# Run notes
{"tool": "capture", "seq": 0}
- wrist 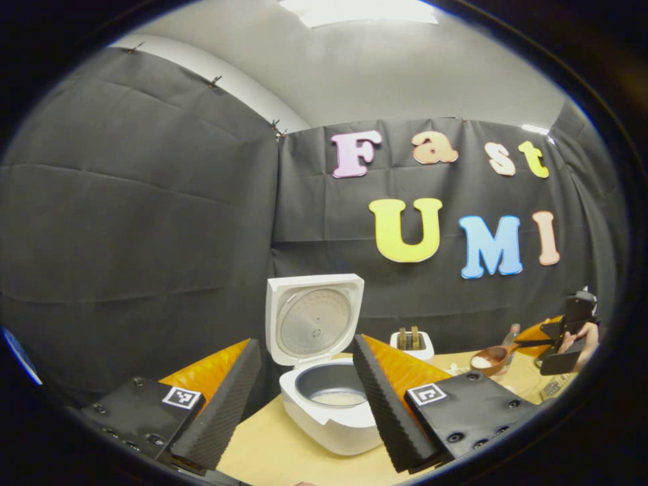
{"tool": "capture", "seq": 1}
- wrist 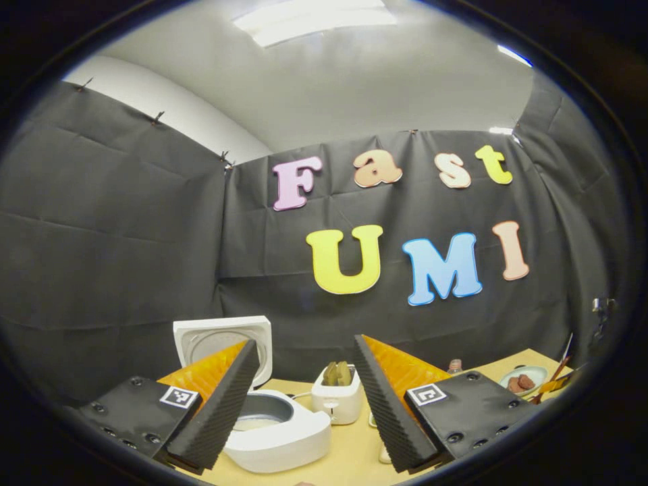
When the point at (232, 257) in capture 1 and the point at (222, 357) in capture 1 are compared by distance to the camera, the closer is the point at (222, 357) in capture 1.
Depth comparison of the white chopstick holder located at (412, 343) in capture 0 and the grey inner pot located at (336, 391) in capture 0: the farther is the white chopstick holder.
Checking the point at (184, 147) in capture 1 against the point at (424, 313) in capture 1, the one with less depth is the point at (424, 313) in capture 1.
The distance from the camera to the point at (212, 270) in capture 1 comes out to 107.7 centimetres.
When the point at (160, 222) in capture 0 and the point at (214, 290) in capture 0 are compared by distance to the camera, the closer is the point at (160, 222) in capture 0.
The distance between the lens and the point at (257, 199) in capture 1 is 121.4 centimetres.
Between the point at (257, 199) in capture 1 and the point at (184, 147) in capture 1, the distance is 60.0 centimetres.
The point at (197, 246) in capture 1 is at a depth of 101.2 centimetres.
